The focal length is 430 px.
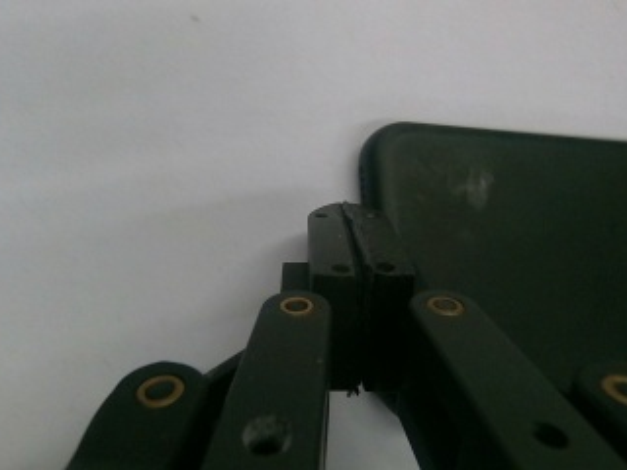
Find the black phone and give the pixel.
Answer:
[549,255]

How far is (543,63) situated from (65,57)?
0.499 feet

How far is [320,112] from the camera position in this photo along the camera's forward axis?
12.6 cm

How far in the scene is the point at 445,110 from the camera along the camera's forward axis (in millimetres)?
136

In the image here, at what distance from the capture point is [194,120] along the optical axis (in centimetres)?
11.7

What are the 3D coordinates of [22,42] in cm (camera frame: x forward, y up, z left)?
(10.9, 5.1, 7.7)

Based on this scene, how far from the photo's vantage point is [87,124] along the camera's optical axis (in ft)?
0.360

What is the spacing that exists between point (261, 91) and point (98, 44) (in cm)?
4.6

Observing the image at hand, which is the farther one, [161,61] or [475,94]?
[475,94]

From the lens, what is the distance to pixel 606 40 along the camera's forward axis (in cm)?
16.0

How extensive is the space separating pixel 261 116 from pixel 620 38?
0.141 m

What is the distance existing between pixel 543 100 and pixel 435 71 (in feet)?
0.131

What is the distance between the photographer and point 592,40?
15.8 cm

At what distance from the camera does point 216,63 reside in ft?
0.398

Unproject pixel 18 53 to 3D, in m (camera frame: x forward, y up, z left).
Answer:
(0.107, 0.047, 0.077)

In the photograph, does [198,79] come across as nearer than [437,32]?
Yes

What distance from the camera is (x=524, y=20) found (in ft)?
0.500
